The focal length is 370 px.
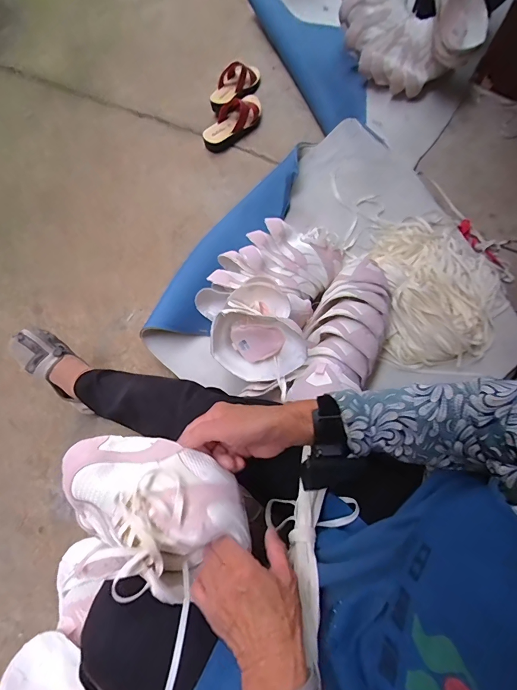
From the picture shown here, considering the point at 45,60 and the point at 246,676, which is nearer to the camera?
the point at 246,676

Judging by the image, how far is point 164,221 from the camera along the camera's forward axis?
0.993 meters

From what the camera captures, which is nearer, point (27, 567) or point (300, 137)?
point (27, 567)

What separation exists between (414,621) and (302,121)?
4.162 ft

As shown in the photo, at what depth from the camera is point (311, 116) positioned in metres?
1.173

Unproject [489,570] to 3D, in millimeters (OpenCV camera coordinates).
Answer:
(158, 154, 252)

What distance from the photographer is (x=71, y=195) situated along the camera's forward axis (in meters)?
1.033

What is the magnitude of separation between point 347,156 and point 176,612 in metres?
1.129

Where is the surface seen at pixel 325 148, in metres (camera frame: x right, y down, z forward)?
(0.197, -0.575, 1.080)

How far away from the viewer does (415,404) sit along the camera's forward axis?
1.195 ft

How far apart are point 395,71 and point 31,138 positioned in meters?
1.179

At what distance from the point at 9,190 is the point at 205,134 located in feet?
1.911

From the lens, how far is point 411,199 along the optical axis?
1072mm

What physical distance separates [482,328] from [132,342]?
84.7cm

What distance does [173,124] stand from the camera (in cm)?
118.7

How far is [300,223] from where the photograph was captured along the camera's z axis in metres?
0.995

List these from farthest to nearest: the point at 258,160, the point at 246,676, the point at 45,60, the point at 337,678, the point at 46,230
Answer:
1. the point at 45,60
2. the point at 258,160
3. the point at 46,230
4. the point at 337,678
5. the point at 246,676

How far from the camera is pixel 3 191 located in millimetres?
1039

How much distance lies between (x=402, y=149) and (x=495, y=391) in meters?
1.034

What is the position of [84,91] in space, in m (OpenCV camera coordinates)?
(-0.558, -0.814, 1.185)

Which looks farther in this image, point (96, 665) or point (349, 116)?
point (349, 116)

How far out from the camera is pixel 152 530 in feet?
1.177

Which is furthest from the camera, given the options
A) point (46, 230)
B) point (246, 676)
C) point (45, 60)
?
point (45, 60)
